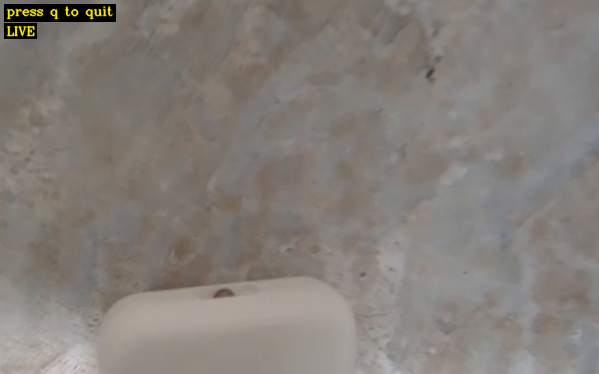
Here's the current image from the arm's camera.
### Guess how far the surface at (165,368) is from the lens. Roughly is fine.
10 centimetres.

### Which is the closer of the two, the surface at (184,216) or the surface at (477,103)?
The surface at (184,216).

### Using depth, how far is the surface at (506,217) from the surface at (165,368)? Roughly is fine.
9 centimetres.

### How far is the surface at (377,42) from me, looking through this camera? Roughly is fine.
12 centimetres.

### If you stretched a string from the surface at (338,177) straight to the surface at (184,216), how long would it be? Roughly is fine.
4 centimetres.

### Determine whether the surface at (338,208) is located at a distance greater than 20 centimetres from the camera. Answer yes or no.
No.

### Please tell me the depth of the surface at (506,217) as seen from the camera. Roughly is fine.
14 centimetres.

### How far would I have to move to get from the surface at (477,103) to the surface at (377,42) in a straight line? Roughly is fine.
3 centimetres.

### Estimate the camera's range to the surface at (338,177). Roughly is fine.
12 centimetres.

